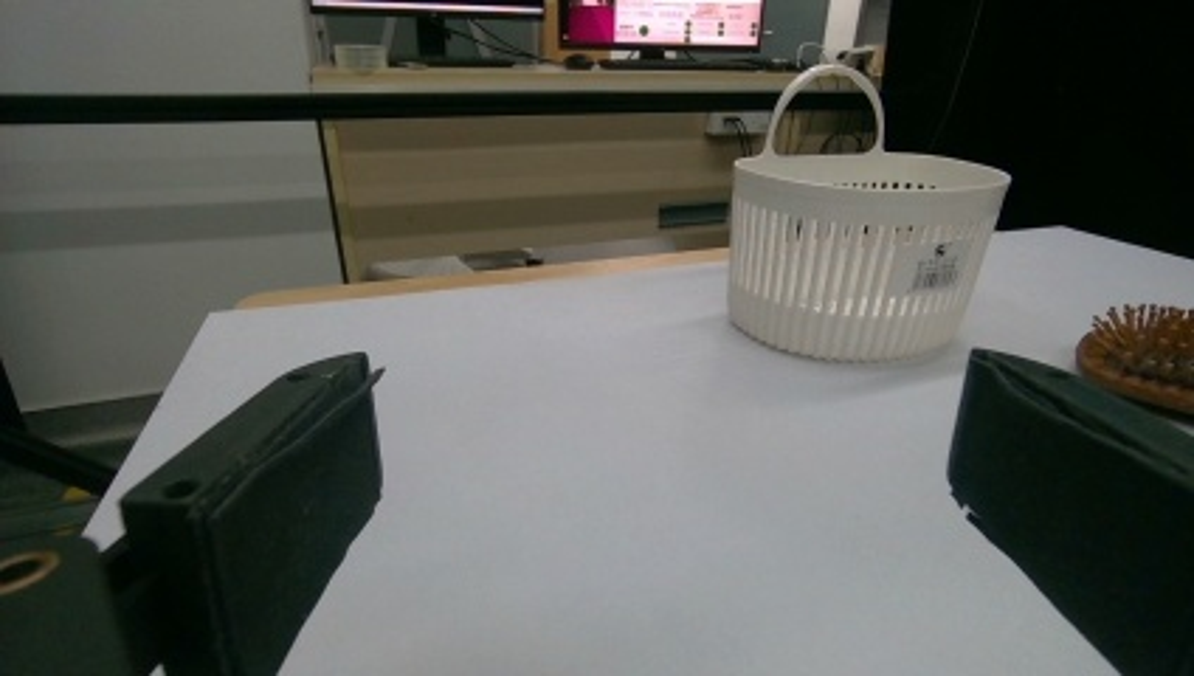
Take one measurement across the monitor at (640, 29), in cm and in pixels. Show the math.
Physical span ≈ 60.7 cm
Edges: (558, 29), (761, 29)
Apparent span = 761 - 558 = 203 px
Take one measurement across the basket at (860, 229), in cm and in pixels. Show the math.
Physical span ≈ 14.2 cm
Edges: (736, 181), (978, 265)
Apparent span = sqrt((978 - 736)^2 + (265 - 181)^2) = 256 px
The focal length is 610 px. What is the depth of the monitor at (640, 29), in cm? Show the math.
Depth = focal length * physical span / apparent span = 610 * 60.7 / 203 = 182.4 cm
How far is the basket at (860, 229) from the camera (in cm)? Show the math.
Depth = focal length * physical span / apparent span = 610 * 14.2 / 256 = 33.8 cm
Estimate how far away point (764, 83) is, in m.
1.515
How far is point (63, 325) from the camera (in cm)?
123.8
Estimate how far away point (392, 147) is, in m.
1.335
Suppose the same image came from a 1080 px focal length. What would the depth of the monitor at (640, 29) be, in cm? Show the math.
Depth = focal length * physical span / apparent span = 1080 * 60.7 / 203 = 322.9 cm
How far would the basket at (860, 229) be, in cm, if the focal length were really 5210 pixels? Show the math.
Depth = focal length * physical span / apparent span = 5210 * 14.2 / 256 = 289.0 cm
